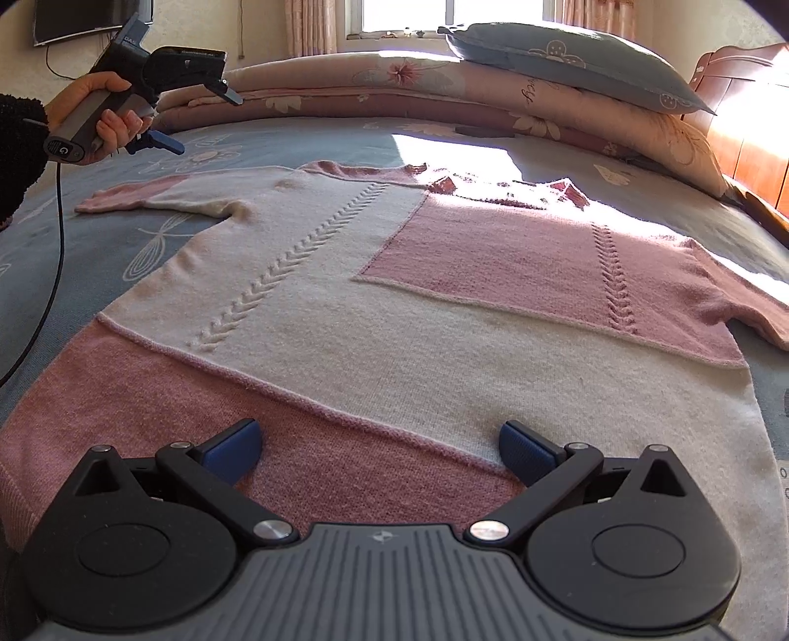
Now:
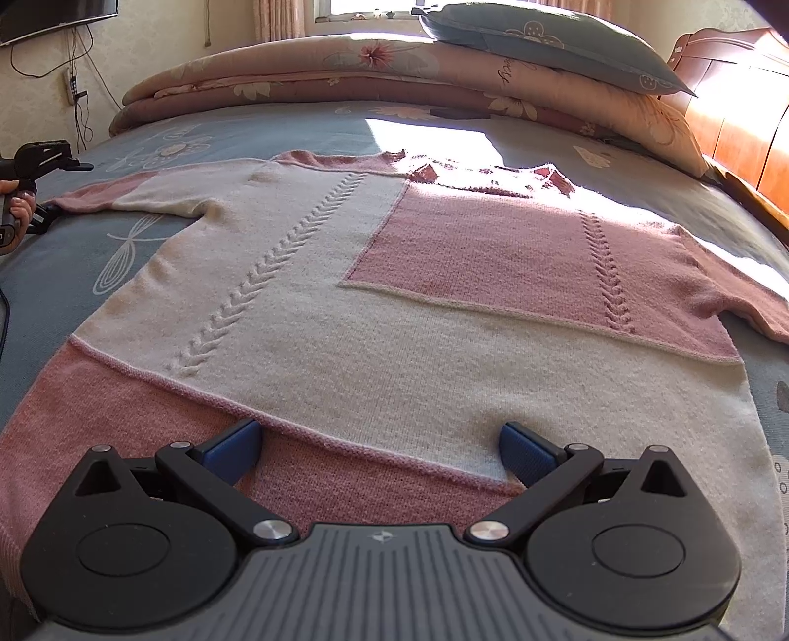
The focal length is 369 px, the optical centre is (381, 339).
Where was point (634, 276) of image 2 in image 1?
[641, 283]
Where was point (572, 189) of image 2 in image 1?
[587, 202]
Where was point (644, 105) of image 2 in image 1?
[665, 125]
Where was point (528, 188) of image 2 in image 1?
[543, 200]
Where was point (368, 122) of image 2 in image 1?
[394, 137]
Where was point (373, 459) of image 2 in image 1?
[369, 430]
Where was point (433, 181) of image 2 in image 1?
[451, 192]
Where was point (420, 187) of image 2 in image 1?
[438, 197]
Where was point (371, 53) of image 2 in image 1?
[399, 71]
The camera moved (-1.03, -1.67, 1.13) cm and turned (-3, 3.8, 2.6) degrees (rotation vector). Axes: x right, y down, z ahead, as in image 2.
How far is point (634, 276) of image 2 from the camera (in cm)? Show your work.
In image 1: (641, 283)
Lens distortion: too large to triangulate
Estimated depth ≈ 23.4 cm
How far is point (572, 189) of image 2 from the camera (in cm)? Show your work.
In image 1: (587, 202)
Lens distortion: too large to triangulate
Estimated depth ≈ 35.8 cm
